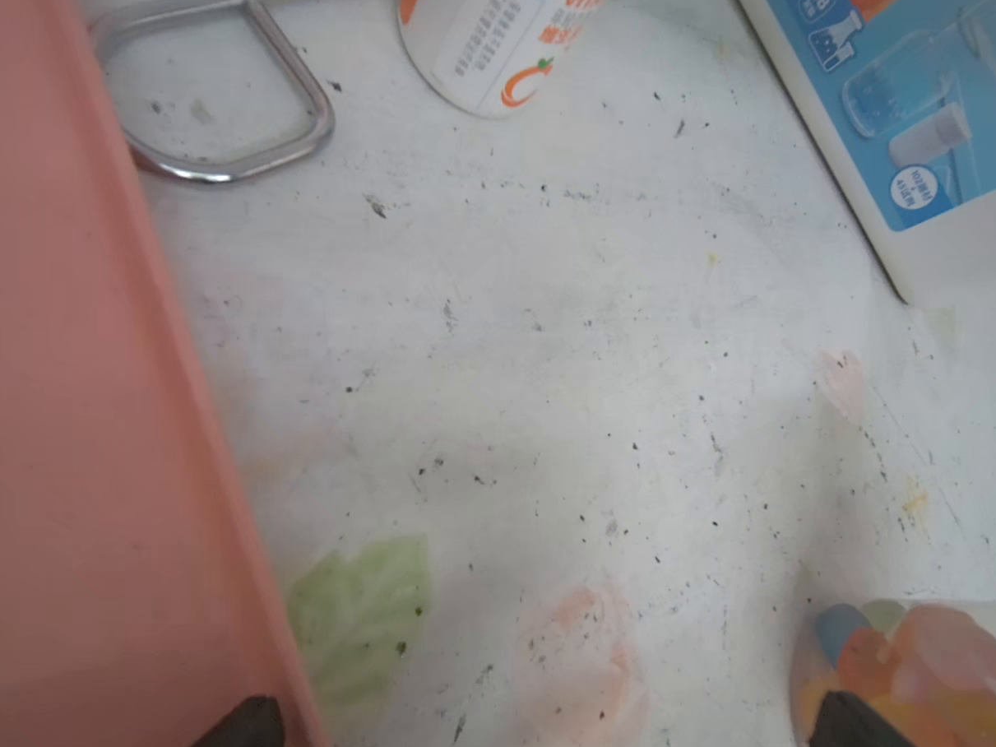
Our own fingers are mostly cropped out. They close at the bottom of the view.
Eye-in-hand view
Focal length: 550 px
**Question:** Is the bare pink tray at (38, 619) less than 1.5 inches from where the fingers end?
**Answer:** no

